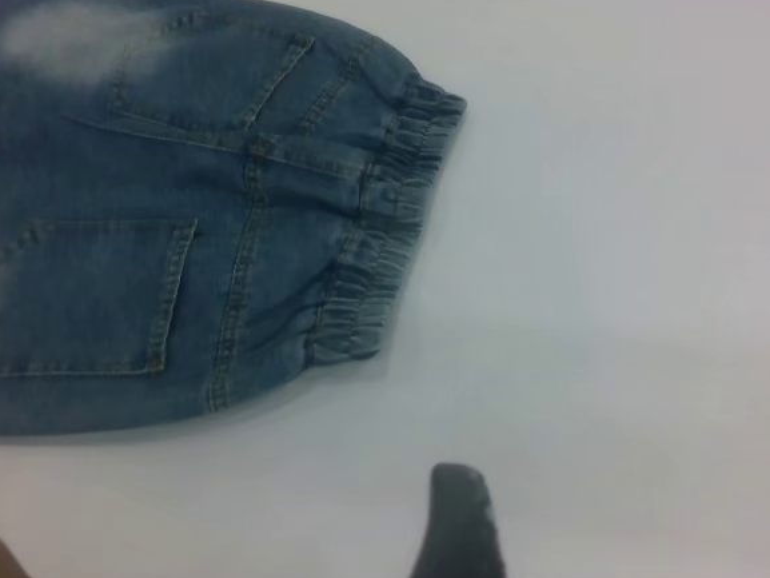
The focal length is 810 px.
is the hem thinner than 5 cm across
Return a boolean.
True
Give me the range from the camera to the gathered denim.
About 54.6 cm
